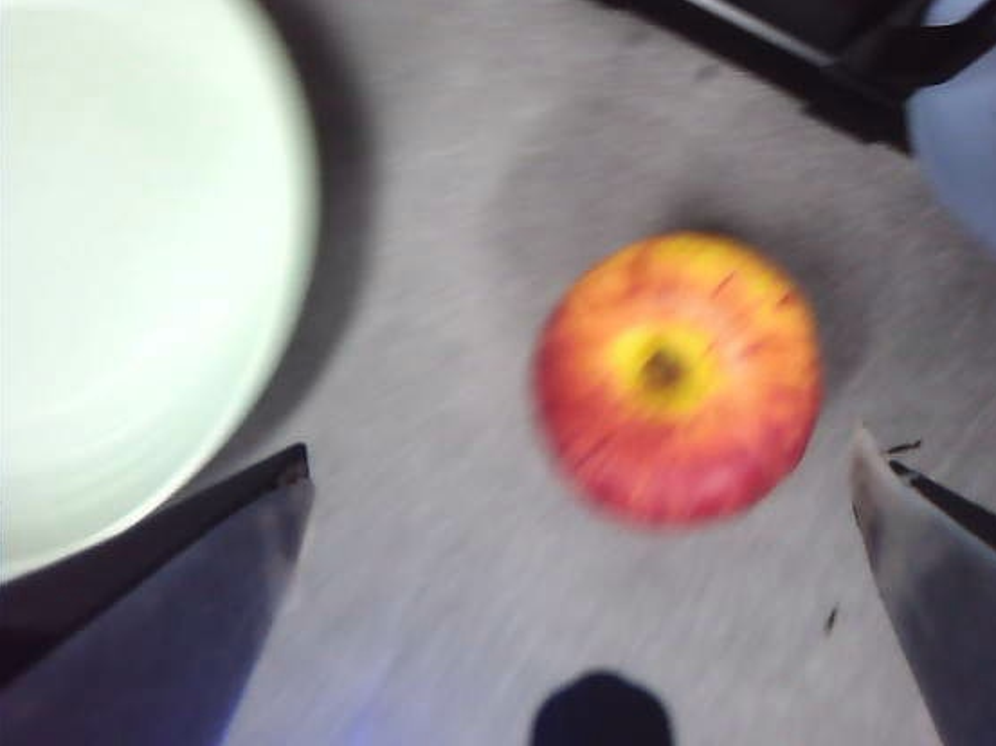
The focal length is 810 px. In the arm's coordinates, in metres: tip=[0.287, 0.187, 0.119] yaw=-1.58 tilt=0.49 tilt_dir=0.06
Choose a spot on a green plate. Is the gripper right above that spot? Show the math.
Green plate: at (161, 191)
Spot straight below the gripper: (594, 450)
Offset right in the image ≈ -0.134 m
Offset up in the image ≈ 0.074 m
Image right, in the arm's axes = (cos(yaw), sin(yaw)) = (cos(-1.58), sin(-1.58)) = (-0.009, -1.000)
Image up, in the arm's axes = (-sin(yaw), cos(yaw)) = (1.000, -0.009)
Move = offset right × image right + offset up × image up = -0.134 × (-0.009, -1.000) + 0.074 × (1.000, -0.009) = (0.075, 0.133) m
Goal = tip + move = (0.287, 0.187) + (0.075, 0.133) = (0.362, 0.320) m
Distance to move = √(0.075² + 0.133²) = 0.153 m
Lined up (within 0.02 m)? 0.153 ≥ 0.02, so no
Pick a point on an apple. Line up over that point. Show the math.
Apple: at (679, 381)
Spot straight below the gripper: (594, 450)
Offset right in the image ≈ 0.019 m
Offset up in the image ≈ 0.016 m
Image right, in the arm's axes = (cos(yaw), sin(yaw)) = (cos(-1.58), sin(-1.58)) = (-0.009, -1.000)
Image up, in the arm's axes = (-sin(yaw), cos(yaw)) = (1.000, -0.009)
Move = offset right × image right + offset up × image up = 0.019 × (-0.009, -1.000) + 0.016 × (1.000, -0.009) = (0.016, -0.019) m
Goal = tip + move = (0.287, 0.187) + (0.016, -0.019) = (0.303, 0.168) m
Distance to move = √(0.016² + (-0.019)²) = 0.025 m
Lined up to begin with (within 0.02 m)? 0.025 ≥ 0.02, so no
